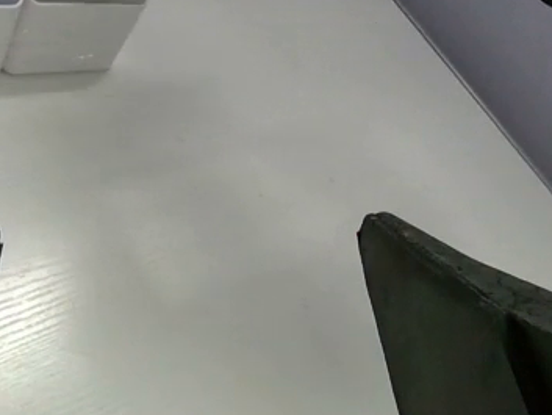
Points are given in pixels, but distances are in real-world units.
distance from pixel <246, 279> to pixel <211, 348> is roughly 2.4 inches
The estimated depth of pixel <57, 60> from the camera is 16.4 inches.
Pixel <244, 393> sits 15.0 inches from the camera.
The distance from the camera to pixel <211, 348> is 15.2 inches.
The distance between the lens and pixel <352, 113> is 23.7 inches.
